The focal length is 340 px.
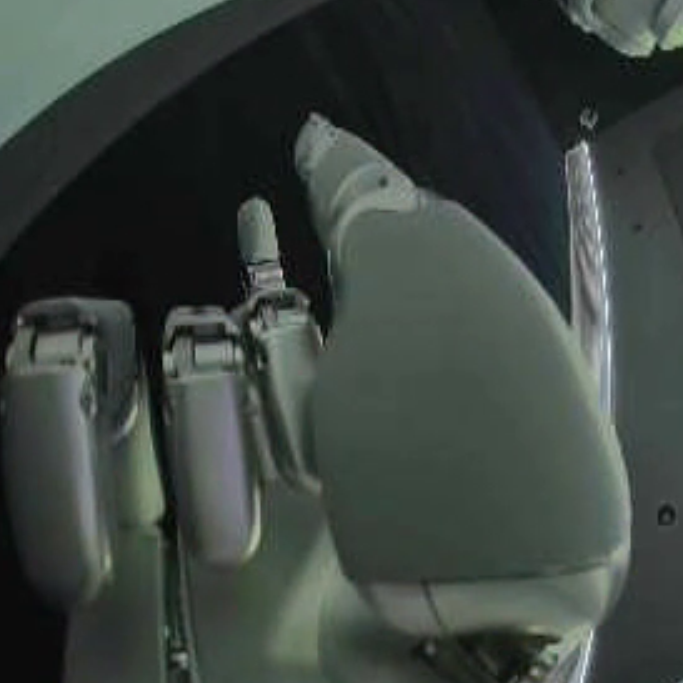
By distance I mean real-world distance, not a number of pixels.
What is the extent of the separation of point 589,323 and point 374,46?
1604 millimetres

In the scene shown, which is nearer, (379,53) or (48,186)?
(48,186)

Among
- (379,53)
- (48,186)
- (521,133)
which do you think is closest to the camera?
(48,186)

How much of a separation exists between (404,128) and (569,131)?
6.343 ft

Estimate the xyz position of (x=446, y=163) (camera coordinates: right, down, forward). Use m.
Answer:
(0.392, -0.521, 1.135)

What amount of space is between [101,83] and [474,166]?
4.495ft

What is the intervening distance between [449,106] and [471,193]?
0.32 m

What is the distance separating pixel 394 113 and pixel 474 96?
65.4 cm

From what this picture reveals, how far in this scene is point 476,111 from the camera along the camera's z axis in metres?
1.33

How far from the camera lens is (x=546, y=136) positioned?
1882mm

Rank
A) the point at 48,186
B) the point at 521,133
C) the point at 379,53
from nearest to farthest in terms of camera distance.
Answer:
the point at 48,186 < the point at 379,53 < the point at 521,133

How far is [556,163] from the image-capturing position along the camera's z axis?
1.91 metres

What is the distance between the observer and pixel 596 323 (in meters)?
1.55

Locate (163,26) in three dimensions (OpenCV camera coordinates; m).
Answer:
(-0.111, -0.148, 0.150)

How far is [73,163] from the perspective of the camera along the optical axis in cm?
18.3

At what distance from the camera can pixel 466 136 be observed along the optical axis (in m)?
1.25

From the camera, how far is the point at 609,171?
171.0 centimetres

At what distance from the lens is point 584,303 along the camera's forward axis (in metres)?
1.63

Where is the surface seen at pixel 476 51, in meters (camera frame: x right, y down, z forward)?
(0.749, -1.252, 1.459)

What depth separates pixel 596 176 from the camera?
1799mm

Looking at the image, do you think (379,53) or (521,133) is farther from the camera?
(521,133)

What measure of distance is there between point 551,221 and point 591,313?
0.49m
